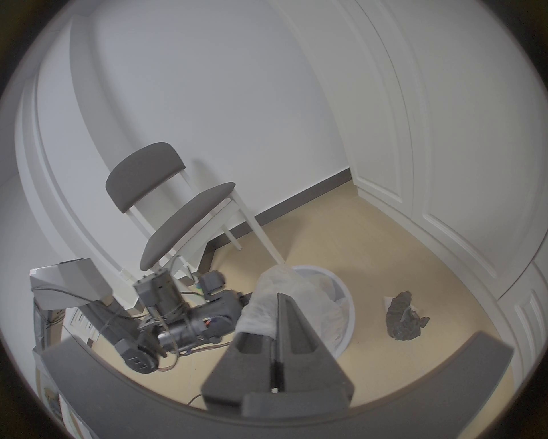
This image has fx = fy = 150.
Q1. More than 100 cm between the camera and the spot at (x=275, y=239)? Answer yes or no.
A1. no

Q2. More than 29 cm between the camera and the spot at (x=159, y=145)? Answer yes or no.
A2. yes

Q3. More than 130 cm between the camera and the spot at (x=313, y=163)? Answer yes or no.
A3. no

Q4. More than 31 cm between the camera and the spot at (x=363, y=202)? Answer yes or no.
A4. yes

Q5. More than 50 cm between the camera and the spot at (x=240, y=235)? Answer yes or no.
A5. yes

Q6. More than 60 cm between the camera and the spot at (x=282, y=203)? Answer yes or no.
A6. yes

